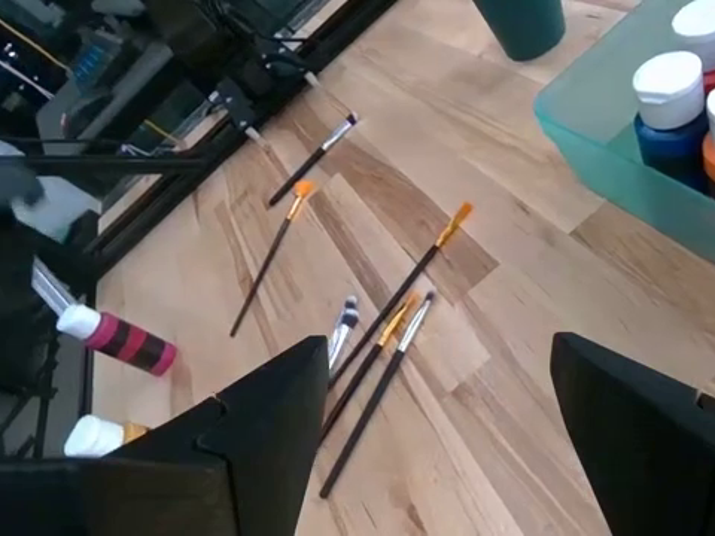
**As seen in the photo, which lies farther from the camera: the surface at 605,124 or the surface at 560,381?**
the surface at 605,124

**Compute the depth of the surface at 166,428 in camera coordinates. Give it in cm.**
6.7 centimetres

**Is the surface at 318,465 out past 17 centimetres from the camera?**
yep

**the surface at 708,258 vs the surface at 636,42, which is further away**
the surface at 636,42

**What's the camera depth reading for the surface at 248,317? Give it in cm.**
45.6 centimetres

